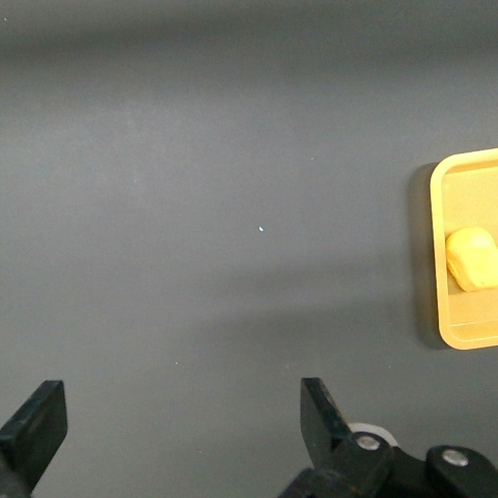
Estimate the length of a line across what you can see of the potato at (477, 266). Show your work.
Physical span ≈ 8.4 cm
Edge pixels: (459, 229), (488, 289)
Span in the image = √((488 - 459)² + (289 - 229)²) = 67 px
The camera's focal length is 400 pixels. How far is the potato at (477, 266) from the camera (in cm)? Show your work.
Distance from the camera = focal length · physical span / span in the image = 400 · 8.4 / 67 = 50.1 cm
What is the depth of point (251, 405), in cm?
59.2
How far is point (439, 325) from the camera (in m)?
0.549
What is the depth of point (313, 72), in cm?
52.1
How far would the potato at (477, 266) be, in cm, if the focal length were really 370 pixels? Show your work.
Distance from the camera = focal length · physical span / span in the image = 370 · 8.4 / 67 = 46.4 cm
